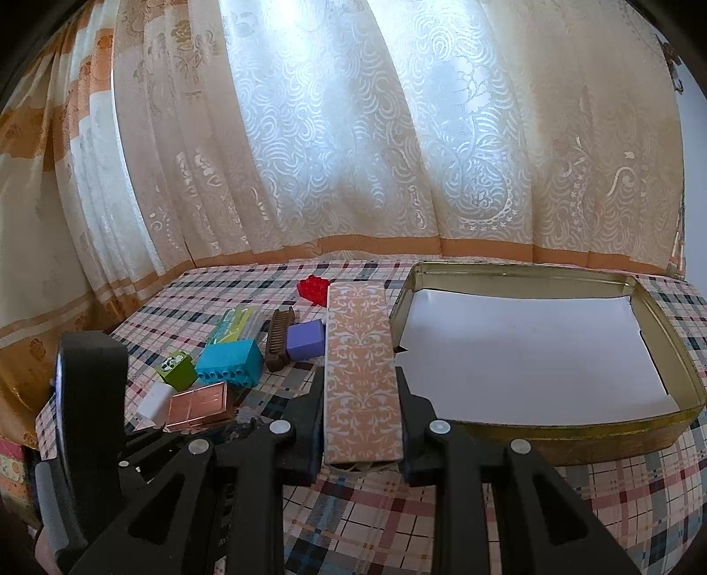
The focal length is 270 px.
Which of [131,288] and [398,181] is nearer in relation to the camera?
[398,181]

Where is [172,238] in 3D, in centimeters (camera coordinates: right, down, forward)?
(-47.5, -17.2, 56.8)

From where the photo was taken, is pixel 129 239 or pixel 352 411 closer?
pixel 352 411

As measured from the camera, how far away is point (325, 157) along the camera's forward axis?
1.317 ft

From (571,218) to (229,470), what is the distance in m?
0.449

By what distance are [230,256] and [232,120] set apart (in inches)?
11.96

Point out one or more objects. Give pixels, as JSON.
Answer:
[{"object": "tin", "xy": [663, 425]}]

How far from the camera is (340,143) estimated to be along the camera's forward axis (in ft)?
1.217

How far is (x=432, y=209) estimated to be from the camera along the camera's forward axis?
0.371 m

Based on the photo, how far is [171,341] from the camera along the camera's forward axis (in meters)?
0.344

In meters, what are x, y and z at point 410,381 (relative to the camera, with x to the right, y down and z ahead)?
(0.044, 0.063, 0.214)

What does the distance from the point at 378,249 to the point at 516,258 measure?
0.226 m

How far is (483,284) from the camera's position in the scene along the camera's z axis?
281 mm

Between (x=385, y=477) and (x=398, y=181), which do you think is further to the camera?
(x=398, y=181)

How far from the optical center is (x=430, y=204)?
0.367 meters

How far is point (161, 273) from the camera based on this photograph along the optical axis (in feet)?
2.046

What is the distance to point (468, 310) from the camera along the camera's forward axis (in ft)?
0.891

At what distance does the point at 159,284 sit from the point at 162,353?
0.515 metres
